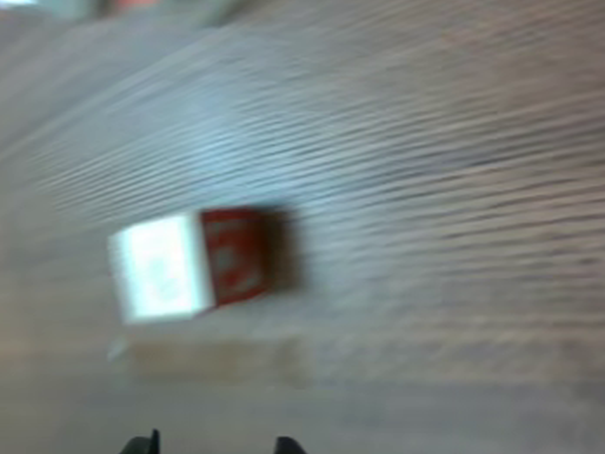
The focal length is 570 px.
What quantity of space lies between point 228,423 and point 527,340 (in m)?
0.104

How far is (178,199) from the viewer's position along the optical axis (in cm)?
19.9

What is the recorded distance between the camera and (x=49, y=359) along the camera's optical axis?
249 mm

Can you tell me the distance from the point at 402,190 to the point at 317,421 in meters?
0.077

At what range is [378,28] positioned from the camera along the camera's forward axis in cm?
15.9

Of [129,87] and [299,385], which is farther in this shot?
[129,87]

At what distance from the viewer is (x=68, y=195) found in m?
0.231

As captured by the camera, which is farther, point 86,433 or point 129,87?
point 86,433

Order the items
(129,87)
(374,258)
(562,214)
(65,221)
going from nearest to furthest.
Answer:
(562,214), (374,258), (129,87), (65,221)

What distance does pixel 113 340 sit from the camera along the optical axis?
0.224m

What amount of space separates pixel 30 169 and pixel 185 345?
0.114 metres

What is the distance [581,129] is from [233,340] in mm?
118

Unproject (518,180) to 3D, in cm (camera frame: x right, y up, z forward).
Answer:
(5.0, 1.1, 14.5)

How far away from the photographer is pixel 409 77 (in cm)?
15.6

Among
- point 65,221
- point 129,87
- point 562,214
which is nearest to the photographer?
point 562,214

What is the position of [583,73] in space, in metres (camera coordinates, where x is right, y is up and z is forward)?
(0.061, 0.033, 0.137)

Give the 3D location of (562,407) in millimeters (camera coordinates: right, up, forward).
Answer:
(61, -44, 143)

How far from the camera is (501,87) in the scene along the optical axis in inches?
5.71

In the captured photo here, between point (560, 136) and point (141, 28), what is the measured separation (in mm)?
142

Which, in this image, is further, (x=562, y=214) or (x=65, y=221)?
(x=65, y=221)

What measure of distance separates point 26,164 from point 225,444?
0.153 m

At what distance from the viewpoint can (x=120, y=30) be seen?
208mm

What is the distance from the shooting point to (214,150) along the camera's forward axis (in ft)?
0.621
